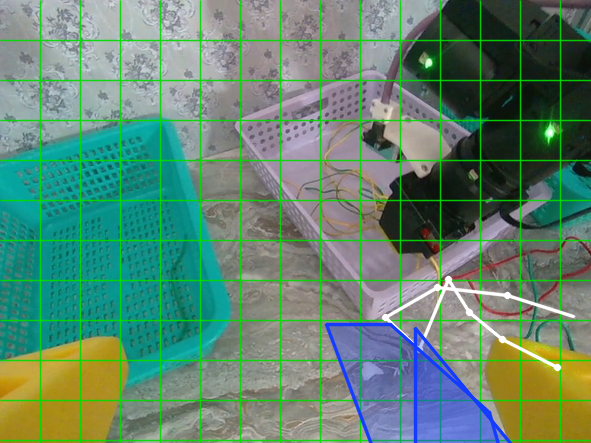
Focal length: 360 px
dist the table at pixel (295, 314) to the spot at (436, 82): 28.5 cm
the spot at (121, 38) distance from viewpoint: 43.9 cm
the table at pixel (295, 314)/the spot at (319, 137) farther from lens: The spot at (319, 137)
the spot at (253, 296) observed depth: 43.8 cm
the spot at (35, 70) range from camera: 43.2 cm
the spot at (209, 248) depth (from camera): 35.7 cm
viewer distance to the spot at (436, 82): 23.9 cm
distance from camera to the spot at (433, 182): 29.1 cm
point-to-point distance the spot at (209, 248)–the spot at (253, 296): 10.8 cm
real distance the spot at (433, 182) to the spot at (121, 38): 40.7 cm
